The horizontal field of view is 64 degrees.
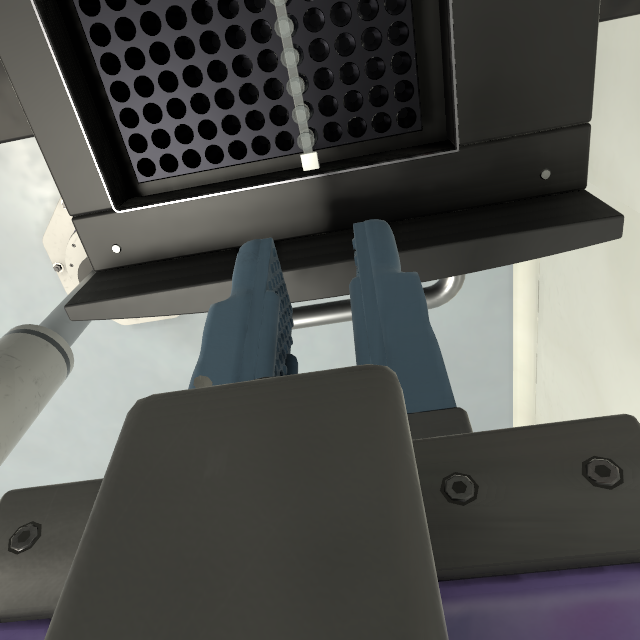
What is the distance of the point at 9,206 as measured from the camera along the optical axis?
119.9 centimetres

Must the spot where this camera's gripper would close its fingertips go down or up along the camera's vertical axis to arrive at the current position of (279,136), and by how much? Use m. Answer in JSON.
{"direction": "up", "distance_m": 0.055}

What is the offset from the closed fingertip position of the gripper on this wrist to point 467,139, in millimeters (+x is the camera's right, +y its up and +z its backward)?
(53, 50, -29)

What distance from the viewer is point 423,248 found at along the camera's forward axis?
0.177 m

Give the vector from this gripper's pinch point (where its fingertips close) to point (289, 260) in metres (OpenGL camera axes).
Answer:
(-0.011, 0.006, -0.031)

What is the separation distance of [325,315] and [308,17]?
11.4 centimetres

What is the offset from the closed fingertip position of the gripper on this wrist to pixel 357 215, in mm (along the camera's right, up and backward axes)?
(14, 25, -44)

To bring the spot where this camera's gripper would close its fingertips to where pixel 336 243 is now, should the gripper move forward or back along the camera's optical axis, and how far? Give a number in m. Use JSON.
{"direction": "forward", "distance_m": 0.037}

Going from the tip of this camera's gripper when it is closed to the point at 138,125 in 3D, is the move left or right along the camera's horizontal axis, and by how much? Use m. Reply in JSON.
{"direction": "left", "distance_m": 0.067}

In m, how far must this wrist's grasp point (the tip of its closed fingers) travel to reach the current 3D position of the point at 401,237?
0.045

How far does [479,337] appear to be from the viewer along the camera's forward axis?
1.349 m

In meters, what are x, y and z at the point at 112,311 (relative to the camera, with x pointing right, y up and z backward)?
(-0.077, 0.003, -0.192)

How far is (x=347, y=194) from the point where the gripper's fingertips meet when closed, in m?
0.052

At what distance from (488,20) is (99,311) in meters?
0.168

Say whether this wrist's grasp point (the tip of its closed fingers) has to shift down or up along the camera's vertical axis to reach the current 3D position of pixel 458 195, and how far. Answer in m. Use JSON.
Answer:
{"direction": "up", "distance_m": 0.032}

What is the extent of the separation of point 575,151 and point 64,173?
0.190 m

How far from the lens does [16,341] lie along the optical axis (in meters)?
0.781

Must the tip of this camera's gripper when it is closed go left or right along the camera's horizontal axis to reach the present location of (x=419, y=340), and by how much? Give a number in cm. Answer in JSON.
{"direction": "right", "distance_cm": 2.0}

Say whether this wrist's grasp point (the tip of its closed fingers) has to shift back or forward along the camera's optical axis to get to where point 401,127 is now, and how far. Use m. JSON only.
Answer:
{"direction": "forward", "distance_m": 0.030}

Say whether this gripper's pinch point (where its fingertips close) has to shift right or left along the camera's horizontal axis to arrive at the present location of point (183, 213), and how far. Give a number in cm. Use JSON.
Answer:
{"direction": "left", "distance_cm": 5.4}
